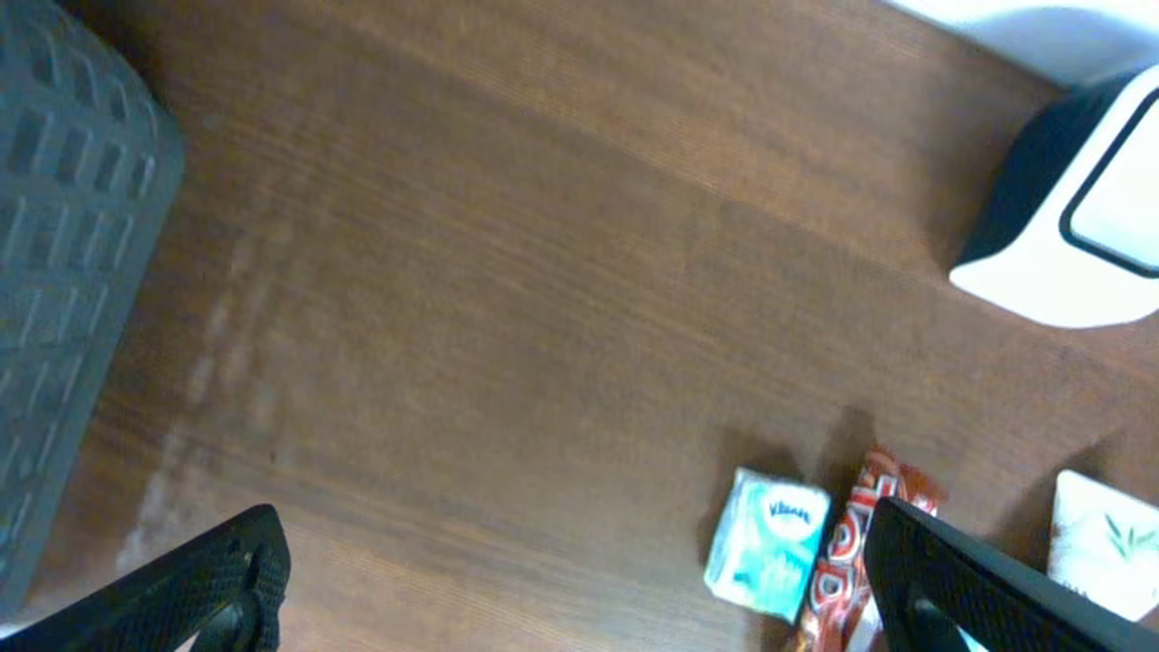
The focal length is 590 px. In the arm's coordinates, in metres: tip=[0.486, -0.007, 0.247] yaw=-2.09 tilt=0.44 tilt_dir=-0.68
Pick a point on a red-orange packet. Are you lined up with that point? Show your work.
Red-orange packet: pixel (846, 616)
Going straight down, the gripper lands at: (546, 376)
Gap right in the image ≈ 0.176 m
Gap up in the image ≈ -0.137 m
Image right, in the arm's axes = (cos(yaw), sin(yaw)) = (cos(-2.09), sin(-2.09)) = (-0.496, -0.868)
Image up, in the arm's axes = (-sin(yaw), cos(yaw)) = (0.868, -0.496)
Move = gap right × image right + gap up × image up = 0.176 × (-0.496, -0.868) + (-0.137) × (0.868, -0.496) = (-0.206, -0.085) m
Goal = tip + move = (0.486, -0.007) + (-0.206, -0.085) = (0.280, -0.092) m
Length of the move = √((-0.206)² + (-0.085)²) = 0.223 m
Lined up (within 0.02 m)? 0.223 ≥ 0.02, so no
